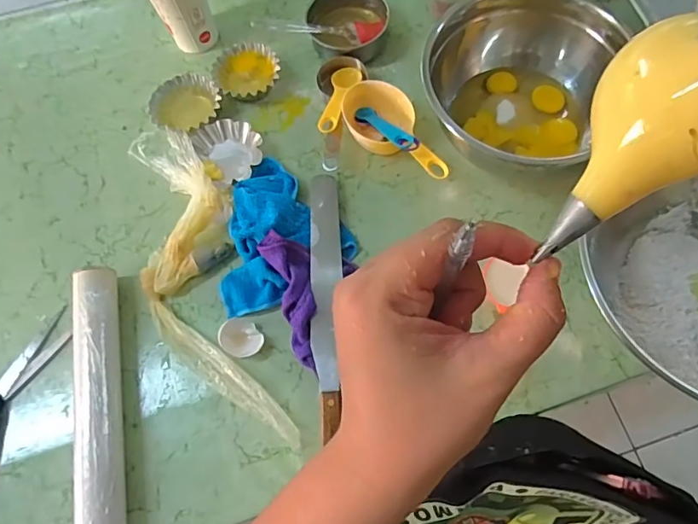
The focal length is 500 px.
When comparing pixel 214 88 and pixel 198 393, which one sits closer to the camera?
pixel 198 393

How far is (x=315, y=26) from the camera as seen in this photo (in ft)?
2.305

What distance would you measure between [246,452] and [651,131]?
0.499 m

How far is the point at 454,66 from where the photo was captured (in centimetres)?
59.6

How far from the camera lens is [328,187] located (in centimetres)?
63.4

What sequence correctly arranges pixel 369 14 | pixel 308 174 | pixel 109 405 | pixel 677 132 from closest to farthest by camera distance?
1. pixel 677 132
2. pixel 109 405
3. pixel 308 174
4. pixel 369 14

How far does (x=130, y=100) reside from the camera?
0.733 m

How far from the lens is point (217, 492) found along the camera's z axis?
21.04 inches

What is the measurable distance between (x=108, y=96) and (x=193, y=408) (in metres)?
0.462

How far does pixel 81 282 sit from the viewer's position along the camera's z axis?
58.3 centimetres

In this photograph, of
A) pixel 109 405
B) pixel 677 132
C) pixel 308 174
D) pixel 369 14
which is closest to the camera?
pixel 677 132

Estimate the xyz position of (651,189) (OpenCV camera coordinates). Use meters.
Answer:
(0.112, -0.027, 0.177)

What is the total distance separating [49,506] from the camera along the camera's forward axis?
1.789 feet

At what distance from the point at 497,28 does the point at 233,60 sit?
1.210 feet

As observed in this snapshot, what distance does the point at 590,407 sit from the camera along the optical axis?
4.144ft

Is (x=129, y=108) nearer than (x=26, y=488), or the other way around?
(x=26, y=488)

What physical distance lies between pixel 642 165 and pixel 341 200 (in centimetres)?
48.9

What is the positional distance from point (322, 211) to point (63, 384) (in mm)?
354

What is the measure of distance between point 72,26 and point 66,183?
0.281m

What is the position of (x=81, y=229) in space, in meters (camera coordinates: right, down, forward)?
(-0.337, -0.041, 0.660)

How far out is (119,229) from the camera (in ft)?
2.148

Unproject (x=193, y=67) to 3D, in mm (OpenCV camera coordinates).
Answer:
(-226, -284, 752)

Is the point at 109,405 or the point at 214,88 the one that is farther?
the point at 214,88
